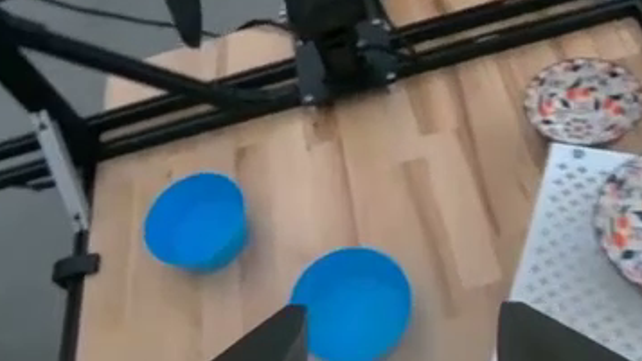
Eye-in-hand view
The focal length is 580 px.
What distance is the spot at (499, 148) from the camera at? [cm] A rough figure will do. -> 65 cm
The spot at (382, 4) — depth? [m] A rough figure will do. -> 0.82 m
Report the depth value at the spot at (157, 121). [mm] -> 820 mm
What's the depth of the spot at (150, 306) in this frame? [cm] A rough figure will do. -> 65 cm
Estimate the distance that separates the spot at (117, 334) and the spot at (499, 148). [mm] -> 476 mm
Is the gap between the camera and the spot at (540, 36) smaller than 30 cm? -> no
